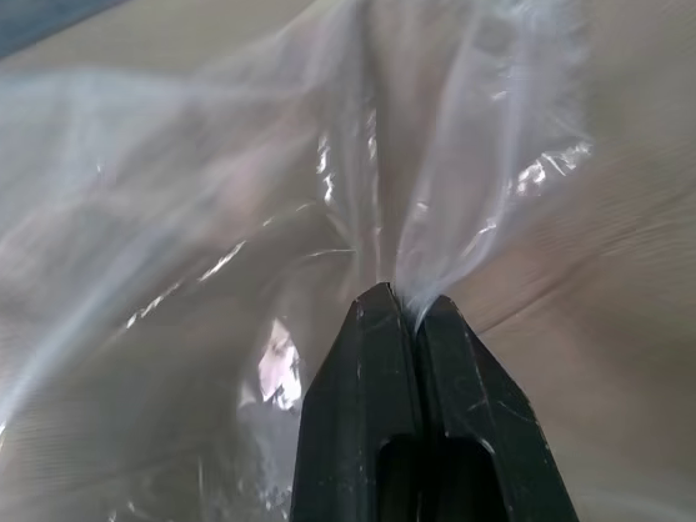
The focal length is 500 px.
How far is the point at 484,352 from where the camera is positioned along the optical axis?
7.4 centimetres

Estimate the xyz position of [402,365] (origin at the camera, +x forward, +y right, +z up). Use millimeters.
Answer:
(70, 8, -15)

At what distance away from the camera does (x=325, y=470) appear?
0.190 feet

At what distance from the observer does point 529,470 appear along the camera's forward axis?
5.8 centimetres

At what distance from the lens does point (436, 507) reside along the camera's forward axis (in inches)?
2.68

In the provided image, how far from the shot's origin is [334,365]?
74 mm

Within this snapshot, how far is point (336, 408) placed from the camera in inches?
2.56

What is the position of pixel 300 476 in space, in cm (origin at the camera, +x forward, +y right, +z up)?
(6.0, -0.6, -2.7)

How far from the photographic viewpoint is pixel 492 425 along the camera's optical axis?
0.062 meters

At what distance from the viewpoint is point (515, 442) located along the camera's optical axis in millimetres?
61

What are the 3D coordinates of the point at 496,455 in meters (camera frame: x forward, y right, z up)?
(0.059, 0.018, -0.024)

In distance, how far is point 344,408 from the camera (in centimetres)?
6.4
